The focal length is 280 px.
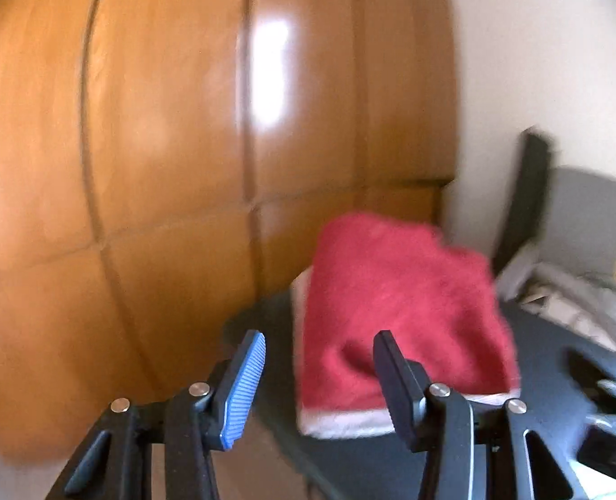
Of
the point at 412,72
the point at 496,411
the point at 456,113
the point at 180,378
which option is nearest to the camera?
the point at 496,411

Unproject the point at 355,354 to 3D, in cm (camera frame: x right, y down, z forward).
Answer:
(3.9, 8.6, 21.4)

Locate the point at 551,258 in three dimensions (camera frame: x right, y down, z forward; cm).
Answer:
(91.7, 2.2, 74.4)

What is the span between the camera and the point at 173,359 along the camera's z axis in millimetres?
628

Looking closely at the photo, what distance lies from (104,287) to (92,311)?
7.1cm

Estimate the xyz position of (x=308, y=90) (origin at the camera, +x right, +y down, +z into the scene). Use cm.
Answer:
(-0.2, -39.8, 60.6)

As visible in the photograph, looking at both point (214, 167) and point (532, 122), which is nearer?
point (214, 167)

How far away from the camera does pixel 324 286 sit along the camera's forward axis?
262mm

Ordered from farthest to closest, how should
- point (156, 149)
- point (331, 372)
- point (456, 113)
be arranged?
point (456, 113) → point (156, 149) → point (331, 372)

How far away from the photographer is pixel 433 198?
3.616ft

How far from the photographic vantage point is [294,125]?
0.621 meters

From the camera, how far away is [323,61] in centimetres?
59.3

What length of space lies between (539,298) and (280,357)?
827 mm

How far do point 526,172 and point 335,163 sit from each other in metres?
0.859

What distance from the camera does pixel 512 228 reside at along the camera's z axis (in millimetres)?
936

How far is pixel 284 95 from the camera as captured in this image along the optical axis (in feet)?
1.892

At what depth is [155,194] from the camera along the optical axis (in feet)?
1.615

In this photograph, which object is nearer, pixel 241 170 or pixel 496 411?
pixel 496 411

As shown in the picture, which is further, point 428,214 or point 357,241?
point 428,214

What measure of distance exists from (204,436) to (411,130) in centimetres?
103.2

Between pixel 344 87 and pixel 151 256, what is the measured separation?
64.4 cm

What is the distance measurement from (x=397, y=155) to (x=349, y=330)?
2.664ft

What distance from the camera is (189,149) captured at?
50.3 centimetres
